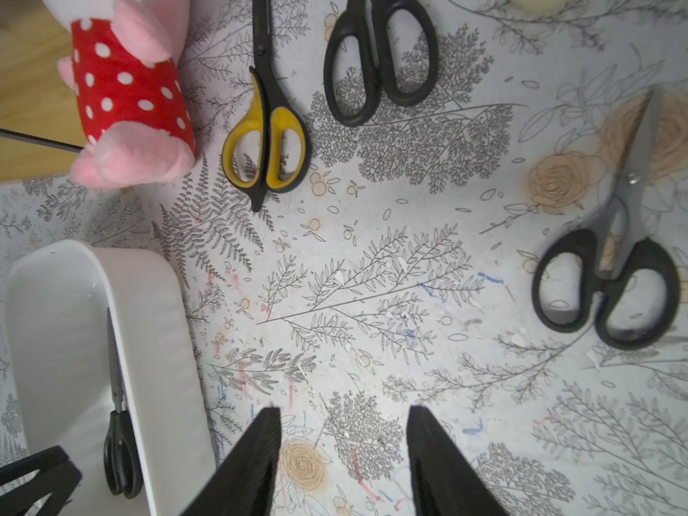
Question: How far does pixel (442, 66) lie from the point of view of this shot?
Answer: It's about 17.2 centimetres away.

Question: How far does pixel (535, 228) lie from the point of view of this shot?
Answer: It's about 16.1 centimetres away.

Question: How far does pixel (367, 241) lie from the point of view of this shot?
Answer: It's about 19.7 centimetres away.

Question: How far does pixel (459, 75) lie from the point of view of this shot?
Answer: It's about 16.9 centimetres away.

